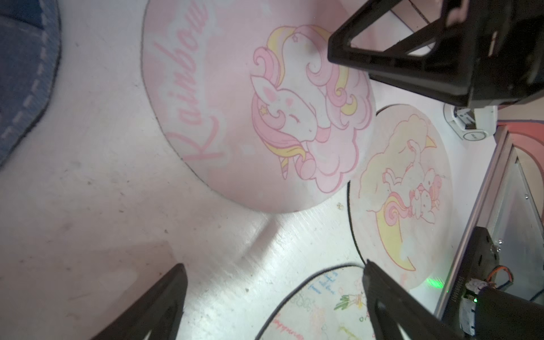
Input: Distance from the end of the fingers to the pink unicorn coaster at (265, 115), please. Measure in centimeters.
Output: 9.2cm.
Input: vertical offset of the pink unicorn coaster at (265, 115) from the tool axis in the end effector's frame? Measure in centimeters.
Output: 5.8cm up.
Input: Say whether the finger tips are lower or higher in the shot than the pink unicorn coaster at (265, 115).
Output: Lower.
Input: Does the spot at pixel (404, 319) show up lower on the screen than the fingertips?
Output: Yes.
